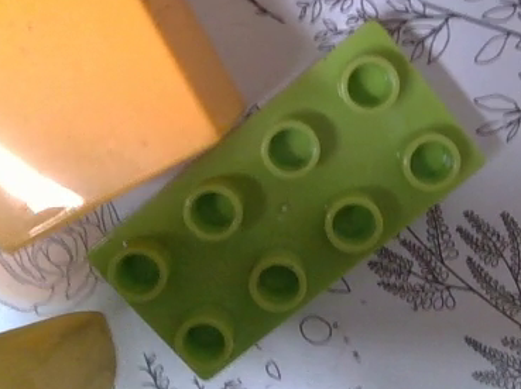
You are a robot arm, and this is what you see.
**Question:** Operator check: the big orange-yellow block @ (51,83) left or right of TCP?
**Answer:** In this image, the big orange-yellow block @ (51,83) sits on the gripper's left.

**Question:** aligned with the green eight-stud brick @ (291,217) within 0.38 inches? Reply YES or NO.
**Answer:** NO

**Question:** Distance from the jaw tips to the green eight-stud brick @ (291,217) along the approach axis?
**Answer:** The fingertips would draw level with the green eight-stud brick @ (291,217) after a forward move of 0.01 meters.

